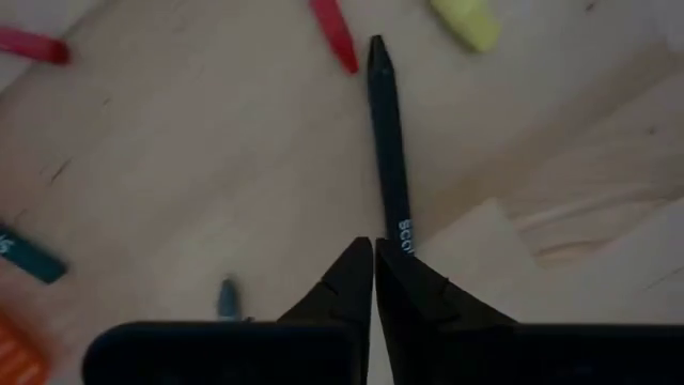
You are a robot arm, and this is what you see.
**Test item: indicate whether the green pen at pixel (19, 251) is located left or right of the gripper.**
Left

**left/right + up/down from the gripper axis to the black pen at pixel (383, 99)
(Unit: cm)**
0.3 cm right / 4.6 cm up

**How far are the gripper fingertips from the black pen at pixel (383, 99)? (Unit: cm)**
5.3 cm

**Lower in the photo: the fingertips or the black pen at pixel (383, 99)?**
The fingertips

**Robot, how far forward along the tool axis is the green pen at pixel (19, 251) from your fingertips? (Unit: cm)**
1.9 cm

